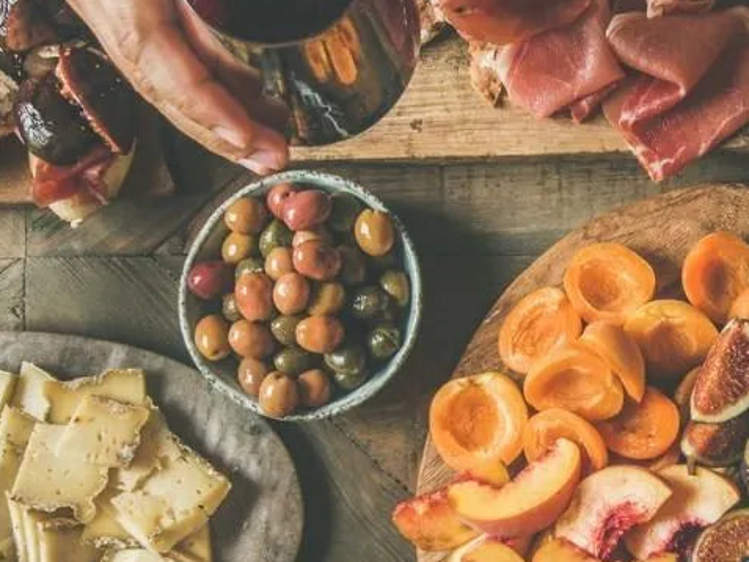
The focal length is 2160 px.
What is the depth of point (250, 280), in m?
1.040
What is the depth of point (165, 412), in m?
1.087
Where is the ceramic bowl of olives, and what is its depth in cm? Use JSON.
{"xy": [300, 295], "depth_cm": 103.6}
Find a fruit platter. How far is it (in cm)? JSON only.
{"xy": [716, 487], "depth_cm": 101.9}
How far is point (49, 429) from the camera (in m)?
1.063
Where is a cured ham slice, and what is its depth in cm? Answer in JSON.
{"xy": [694, 83], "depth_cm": 103.0}
